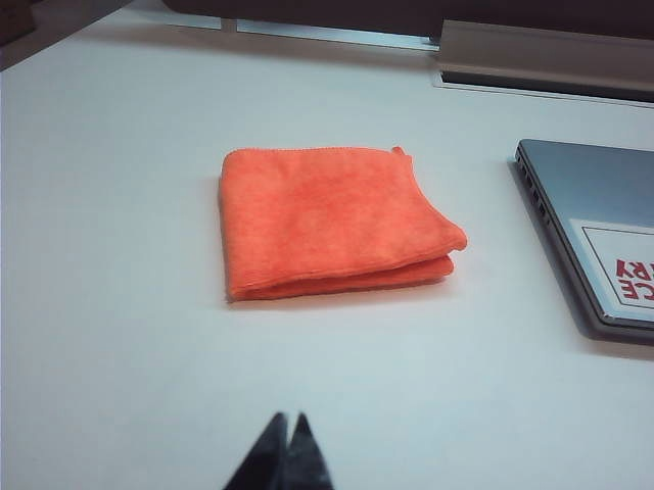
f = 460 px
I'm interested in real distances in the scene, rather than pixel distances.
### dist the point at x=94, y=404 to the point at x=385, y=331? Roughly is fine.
153 mm

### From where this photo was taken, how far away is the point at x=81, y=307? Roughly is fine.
267 mm

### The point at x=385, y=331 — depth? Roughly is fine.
269 mm

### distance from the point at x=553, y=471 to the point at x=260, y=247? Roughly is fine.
196 mm

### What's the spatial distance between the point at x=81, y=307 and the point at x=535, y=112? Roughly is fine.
512 mm

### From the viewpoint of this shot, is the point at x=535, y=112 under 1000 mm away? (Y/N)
Y

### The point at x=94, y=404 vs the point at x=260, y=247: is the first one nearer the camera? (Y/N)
Y

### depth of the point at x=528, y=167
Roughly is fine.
399 mm

